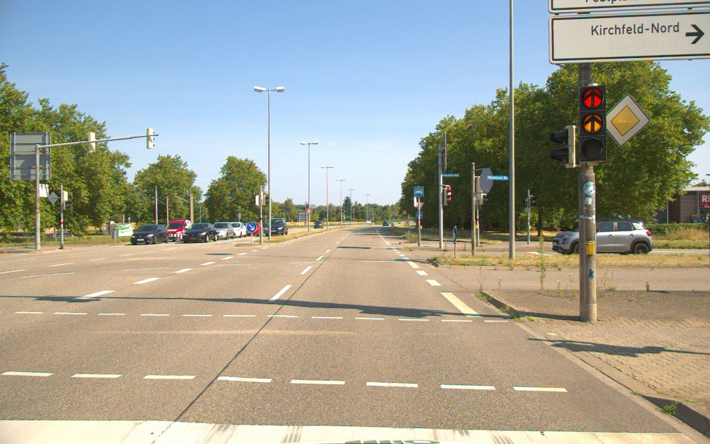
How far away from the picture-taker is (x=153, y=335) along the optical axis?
8056 mm

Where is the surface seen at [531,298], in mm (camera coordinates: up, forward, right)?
(-1492, 11662, 3330)

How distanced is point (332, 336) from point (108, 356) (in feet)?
9.13

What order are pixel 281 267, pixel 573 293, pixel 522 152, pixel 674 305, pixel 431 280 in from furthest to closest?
pixel 522 152
pixel 281 267
pixel 431 280
pixel 573 293
pixel 674 305

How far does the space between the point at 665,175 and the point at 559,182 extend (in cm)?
844

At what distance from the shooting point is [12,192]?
166 ft

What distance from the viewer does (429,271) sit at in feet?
62.3

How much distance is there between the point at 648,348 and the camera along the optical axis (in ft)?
24.6

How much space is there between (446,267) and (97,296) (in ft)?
38.1

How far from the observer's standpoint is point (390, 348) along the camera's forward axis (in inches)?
290

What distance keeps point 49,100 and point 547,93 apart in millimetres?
51652

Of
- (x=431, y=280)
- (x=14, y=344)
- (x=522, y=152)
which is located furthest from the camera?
(x=522, y=152)

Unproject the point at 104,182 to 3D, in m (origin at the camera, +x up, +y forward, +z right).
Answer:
(3.64, 64.23, -27.53)

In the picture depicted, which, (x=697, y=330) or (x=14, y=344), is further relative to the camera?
(x=697, y=330)

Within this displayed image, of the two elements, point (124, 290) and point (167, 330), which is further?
point (124, 290)

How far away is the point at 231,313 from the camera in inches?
388

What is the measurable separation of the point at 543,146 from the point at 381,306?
40.9m

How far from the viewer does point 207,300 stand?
11.5 metres

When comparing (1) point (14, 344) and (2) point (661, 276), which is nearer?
(1) point (14, 344)

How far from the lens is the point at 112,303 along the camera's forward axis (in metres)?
10.9

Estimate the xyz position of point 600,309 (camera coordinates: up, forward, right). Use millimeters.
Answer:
(-1467, 10076, 4045)

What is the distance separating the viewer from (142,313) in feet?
32.0

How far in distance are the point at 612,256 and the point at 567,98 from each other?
3252cm
